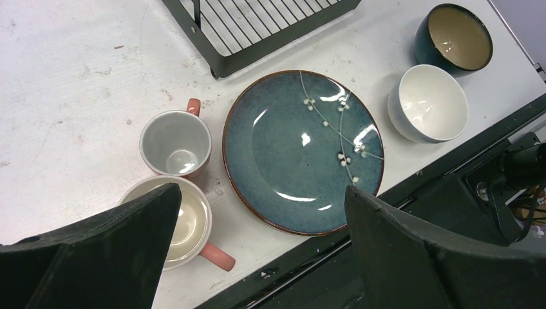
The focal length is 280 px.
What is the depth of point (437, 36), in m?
0.483
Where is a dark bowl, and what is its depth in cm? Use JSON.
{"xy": [454, 37], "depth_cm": 47.6}
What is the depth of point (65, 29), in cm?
36.5
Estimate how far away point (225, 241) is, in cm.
34.5
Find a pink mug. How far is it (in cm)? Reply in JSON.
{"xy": [174, 143], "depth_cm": 33.1}
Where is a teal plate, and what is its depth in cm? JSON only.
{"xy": [302, 151], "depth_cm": 36.4}
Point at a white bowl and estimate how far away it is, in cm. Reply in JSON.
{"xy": [428, 103], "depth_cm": 43.6}
